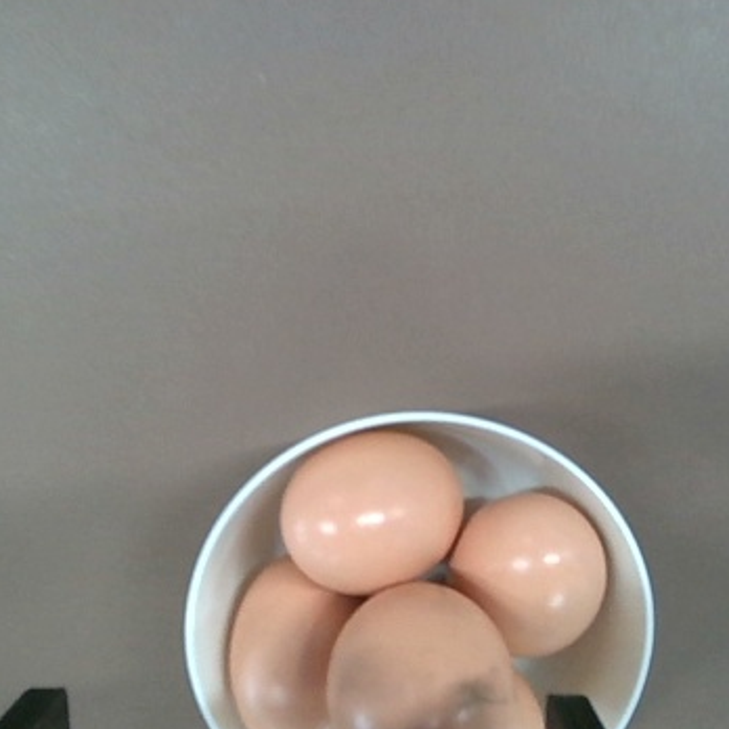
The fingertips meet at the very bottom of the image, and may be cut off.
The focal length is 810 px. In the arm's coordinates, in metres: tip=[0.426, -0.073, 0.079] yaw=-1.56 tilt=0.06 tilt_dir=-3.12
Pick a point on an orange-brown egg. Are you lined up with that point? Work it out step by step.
Orange-brown egg: at (420, 663)
Spot straight below the gripper: (322, 625)
Offset right in the image ≈ 0.022 m
Offset up in the image ≈ 0.004 m
Image right, in the arm's axes = (cos(yaw), sin(yaw)) = (cos(-1.56), sin(-1.56)) = (0.011, -1.000)
Image up, in the arm's axes = (-sin(yaw), cos(yaw)) = (1.000, 0.011)
Move = offset right × image right + offset up × image up = 0.022 × (0.011, -1.000) + 0.004 × (1.000, 0.011) = (0.004, -0.022) m
Goal = tip + move = (0.426, -0.073) + (0.004, -0.022) = (0.430, -0.095) m
Length of the move = √(0.004² + (-0.022)²) = 0.022 m
Lined up (within 0.02 m)? 0.022 ≥ 0.02, so no
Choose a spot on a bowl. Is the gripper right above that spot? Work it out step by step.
Bowl: at (499, 459)
Spot straight below the gripper: (322, 625)
Offset right in the image ≈ 0.048 m
Offset up in the image ≈ 0.035 m
Image right, in the arm's axes = (cos(yaw), sin(yaw)) = (cos(-1.56), sin(-1.56)) = (0.011, -1.000)
Image up, in the arm's axes = (-sin(yaw), cos(yaw)) = (1.000, 0.011)
Move = offset right × image right + offset up × image up = 0.048 × (0.011, -1.000) + 0.035 × (1.000, 0.011) = (0.036, -0.048) m
Goal = tip + move = (0.426, -0.073) + (0.036, -0.048) = (0.462, -0.121) m
Length of the move = √(0.036² + (-0.048)²) = 0.060 m
Lined up (within 0.02 m)? 0.060 ≥ 0.02, so no
